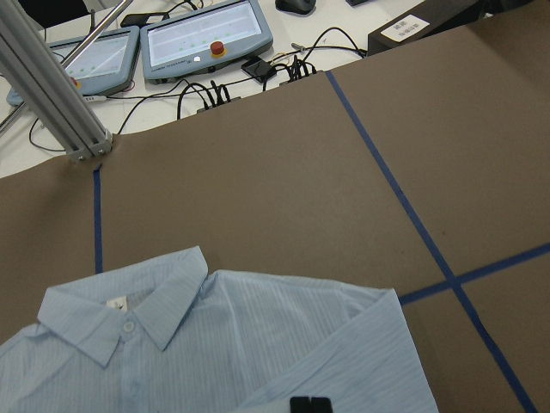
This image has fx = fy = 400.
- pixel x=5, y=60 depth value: 481 millimeters
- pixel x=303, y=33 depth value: 915 millimeters
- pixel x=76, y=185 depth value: 607 millimeters
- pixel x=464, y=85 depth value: 597 millimeters
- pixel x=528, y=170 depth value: 496 millimeters
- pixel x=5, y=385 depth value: 441 millimeters
